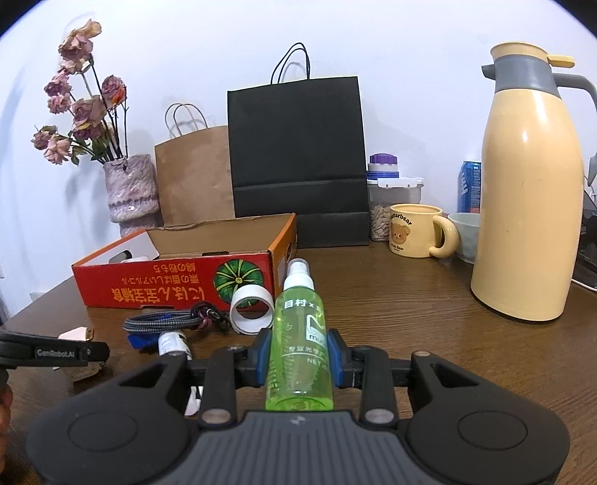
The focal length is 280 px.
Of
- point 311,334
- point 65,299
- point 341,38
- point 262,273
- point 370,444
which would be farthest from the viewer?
point 341,38

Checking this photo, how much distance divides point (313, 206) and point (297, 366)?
0.425 meters

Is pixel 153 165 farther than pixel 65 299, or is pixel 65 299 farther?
pixel 153 165

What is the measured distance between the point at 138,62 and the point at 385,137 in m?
0.683

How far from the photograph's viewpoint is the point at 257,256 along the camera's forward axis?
285mm

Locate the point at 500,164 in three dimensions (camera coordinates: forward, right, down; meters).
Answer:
(0.216, 0.208, -0.109)

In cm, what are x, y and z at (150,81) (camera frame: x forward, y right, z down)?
(51.9, -38.6, -48.8)

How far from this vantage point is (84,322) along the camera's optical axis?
0.990 feet

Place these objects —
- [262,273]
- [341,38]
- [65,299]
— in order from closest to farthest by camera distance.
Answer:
[262,273] → [65,299] → [341,38]

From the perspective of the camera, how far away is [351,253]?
0.484 meters

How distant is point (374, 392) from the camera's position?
0.220 feet

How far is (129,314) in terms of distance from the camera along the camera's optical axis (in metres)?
0.320

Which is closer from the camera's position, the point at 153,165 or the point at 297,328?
the point at 297,328

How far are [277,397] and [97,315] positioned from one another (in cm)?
35.9

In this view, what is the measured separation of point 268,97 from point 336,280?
0.357 metres

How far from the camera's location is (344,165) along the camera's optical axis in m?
0.468

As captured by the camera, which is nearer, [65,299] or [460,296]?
[460,296]

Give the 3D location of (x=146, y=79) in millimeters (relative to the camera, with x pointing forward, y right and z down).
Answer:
(517, -404, -499)

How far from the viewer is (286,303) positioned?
0.488 feet

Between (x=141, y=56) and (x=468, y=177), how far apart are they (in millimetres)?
883

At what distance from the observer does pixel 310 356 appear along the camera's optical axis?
0.369 feet

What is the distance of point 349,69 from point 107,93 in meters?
0.516

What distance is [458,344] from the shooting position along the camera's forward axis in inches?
8.70
